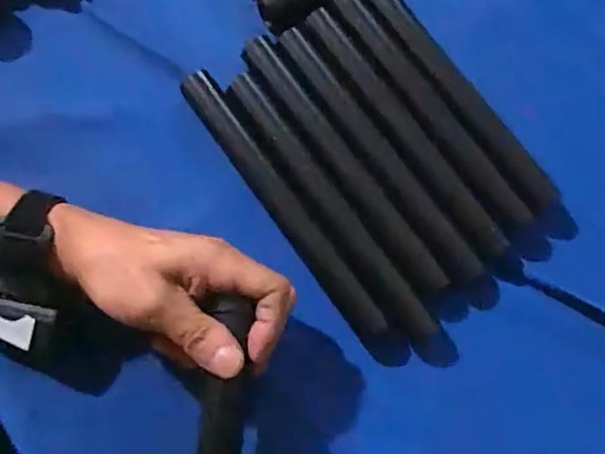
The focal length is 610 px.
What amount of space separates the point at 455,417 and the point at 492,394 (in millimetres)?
31

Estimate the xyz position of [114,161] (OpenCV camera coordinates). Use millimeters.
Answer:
(-136, -47, 442)

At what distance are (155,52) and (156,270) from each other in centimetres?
20.3

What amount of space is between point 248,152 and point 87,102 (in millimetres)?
126

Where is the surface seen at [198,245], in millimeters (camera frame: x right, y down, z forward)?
(-58, 11, 343)

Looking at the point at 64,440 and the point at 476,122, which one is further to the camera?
the point at 476,122

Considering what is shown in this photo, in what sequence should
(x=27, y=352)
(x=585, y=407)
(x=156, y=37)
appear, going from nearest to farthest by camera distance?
(x=27, y=352)
(x=585, y=407)
(x=156, y=37)

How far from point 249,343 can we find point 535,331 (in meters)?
0.21

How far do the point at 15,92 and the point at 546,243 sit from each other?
40.0cm

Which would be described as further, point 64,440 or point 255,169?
point 255,169

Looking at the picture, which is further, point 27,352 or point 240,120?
point 240,120

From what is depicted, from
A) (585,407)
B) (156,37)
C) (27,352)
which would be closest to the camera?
(27,352)

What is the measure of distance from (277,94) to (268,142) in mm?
35

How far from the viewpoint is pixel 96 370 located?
1.287 feet

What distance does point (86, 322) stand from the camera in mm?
386

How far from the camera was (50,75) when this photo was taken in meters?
0.45

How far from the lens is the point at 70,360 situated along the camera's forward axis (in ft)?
1.28

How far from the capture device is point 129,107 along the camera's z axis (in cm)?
44.9

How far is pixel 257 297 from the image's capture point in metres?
0.35

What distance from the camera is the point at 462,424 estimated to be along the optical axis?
1.377ft

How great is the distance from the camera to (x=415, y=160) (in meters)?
0.43

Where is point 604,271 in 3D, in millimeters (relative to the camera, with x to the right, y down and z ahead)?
(223, 33, 455)

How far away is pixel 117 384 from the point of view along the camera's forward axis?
394 mm
